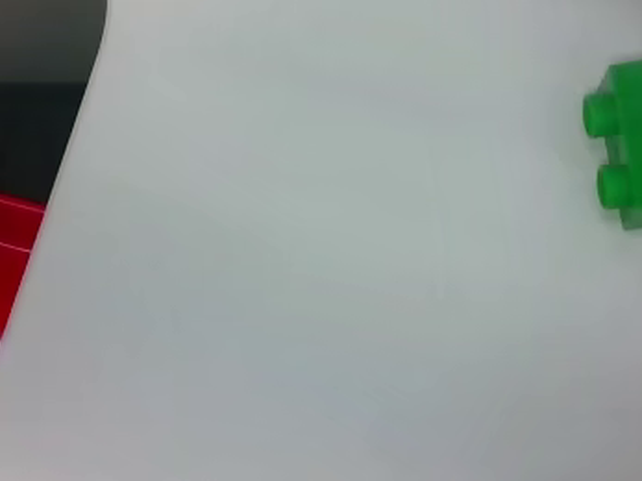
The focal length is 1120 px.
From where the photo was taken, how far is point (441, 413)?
225 mm

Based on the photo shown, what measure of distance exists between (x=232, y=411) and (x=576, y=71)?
0.340 ft

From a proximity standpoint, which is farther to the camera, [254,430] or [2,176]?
[2,176]

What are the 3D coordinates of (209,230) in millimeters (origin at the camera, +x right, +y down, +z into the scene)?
(-23, -2, 237)

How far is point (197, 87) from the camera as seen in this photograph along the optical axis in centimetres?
24.6

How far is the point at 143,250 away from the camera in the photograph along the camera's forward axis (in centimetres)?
23.6

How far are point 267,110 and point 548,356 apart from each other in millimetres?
79

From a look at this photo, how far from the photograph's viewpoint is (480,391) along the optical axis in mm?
226

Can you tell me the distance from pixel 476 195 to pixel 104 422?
9.0cm

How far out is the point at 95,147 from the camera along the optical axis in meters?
0.24

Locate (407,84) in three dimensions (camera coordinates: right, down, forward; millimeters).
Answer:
(19, -34, 244)

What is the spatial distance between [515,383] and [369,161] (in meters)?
0.06

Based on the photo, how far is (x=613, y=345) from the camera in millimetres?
228

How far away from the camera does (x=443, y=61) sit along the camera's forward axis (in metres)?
0.24

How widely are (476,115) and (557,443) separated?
2.79 inches

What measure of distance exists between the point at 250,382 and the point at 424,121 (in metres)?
0.07

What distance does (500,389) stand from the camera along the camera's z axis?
0.741ft

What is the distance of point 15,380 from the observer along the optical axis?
230 mm

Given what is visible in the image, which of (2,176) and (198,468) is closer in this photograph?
(198,468)

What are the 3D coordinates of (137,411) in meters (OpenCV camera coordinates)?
(-0.037, 0.035, 0.227)
